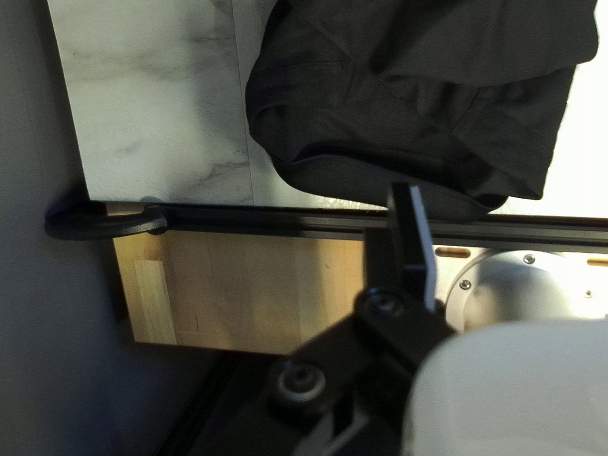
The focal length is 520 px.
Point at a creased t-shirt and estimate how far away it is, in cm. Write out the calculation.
Pixel: (431, 33)
Opposite edges: (250, 76), (571, 76)
Apparent size = 571 - 250 = 321 px
Physical size ≈ 21.4 cm
Distance from the camera = focal length × physical size / apparent size = 520 × 21.4 / 321 = 34.7 cm
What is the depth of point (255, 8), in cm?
39.0
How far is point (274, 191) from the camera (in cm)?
44.3
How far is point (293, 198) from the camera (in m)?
0.44
